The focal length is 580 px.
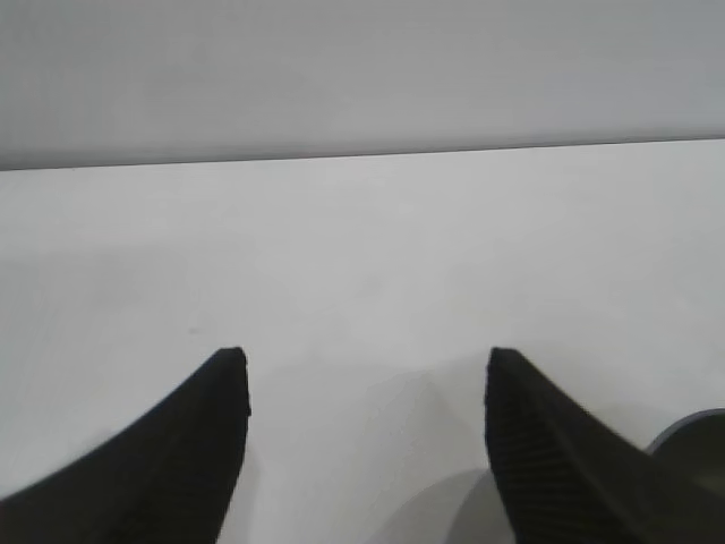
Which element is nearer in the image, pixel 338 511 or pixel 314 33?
pixel 338 511

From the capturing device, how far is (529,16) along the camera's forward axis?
37.1 centimetres

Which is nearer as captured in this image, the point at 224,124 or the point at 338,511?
the point at 338,511

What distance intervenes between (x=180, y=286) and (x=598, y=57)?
0.337 metres

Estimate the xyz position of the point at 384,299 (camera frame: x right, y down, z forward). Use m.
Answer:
(0.008, 0.025, 0.336)

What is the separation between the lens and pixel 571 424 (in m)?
0.089

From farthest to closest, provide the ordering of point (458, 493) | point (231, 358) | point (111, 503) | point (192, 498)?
point (458, 493) > point (231, 358) > point (192, 498) > point (111, 503)

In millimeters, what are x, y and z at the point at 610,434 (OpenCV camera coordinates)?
(36, 27, 87)

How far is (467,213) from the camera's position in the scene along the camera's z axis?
408 millimetres

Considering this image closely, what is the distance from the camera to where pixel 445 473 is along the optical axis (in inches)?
11.49

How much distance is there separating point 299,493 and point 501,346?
152mm

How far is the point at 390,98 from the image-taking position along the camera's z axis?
38.8 centimetres

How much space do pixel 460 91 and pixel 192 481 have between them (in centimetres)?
36.4

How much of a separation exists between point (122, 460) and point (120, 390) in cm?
18.7

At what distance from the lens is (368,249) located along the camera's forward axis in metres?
0.352

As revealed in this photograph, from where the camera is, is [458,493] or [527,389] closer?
[527,389]

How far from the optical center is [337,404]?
28.7cm

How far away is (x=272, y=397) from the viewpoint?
27.5cm

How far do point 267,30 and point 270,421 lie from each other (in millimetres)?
201

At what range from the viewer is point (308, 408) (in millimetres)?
280

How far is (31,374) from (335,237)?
0.171 metres

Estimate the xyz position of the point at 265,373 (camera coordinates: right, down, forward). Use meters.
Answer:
(-0.051, 0.056, 0.280)

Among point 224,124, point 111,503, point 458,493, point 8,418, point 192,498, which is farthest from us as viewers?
point 224,124
